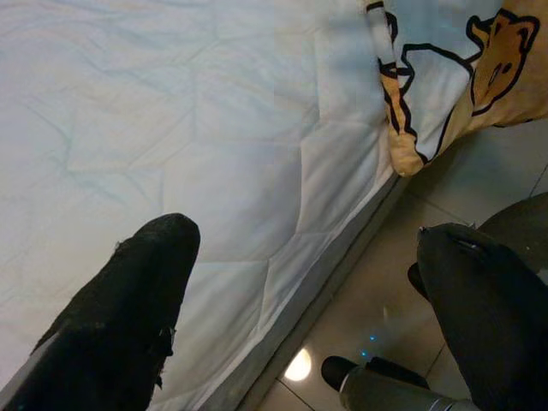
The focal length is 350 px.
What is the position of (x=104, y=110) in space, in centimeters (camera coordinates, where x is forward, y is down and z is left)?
(33.4, -9.4, 16.7)

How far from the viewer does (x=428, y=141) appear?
369 mm

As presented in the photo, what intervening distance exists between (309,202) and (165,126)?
0.496 ft

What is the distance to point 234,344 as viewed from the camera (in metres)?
0.325

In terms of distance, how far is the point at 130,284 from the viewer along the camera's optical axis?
0.067 meters

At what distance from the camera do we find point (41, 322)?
275mm

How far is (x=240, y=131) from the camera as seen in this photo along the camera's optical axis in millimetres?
313

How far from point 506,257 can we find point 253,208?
9.58 inches

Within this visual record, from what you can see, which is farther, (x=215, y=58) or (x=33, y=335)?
(x=215, y=58)

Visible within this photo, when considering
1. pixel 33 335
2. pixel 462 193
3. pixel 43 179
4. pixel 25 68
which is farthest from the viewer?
pixel 462 193

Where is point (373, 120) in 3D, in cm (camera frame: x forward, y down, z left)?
(35.2, -8.8, -9.6)

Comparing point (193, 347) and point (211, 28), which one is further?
point (211, 28)

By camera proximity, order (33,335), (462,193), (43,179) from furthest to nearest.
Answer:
(462,193)
(43,179)
(33,335)

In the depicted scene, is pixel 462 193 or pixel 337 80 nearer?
pixel 337 80

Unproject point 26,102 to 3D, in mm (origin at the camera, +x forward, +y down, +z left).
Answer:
(351, -108, 254)

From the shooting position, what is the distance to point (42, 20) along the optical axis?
15.39 inches

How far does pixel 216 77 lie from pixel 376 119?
16.3 centimetres

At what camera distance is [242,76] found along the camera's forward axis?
1.070ft

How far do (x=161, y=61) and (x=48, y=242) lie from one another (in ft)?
0.651

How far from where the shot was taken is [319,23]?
12.87 inches

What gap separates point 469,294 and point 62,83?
40.8 centimetres

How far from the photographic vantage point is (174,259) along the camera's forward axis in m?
0.083

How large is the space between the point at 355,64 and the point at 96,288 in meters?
0.320
